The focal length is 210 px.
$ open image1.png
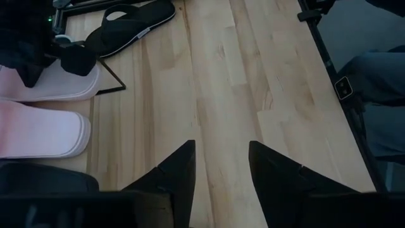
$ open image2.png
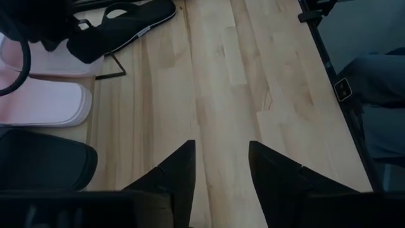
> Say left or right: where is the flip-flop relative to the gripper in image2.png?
left
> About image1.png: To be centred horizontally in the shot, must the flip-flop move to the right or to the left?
right
